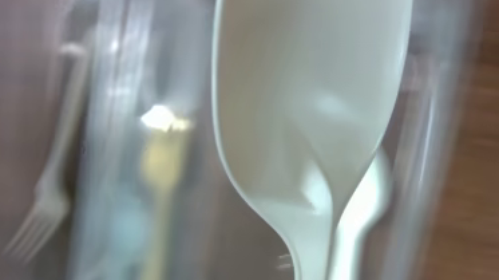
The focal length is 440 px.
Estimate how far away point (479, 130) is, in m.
0.248
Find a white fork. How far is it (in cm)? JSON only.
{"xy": [51, 206], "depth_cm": 31.9}
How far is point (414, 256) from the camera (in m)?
0.262
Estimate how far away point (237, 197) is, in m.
0.284
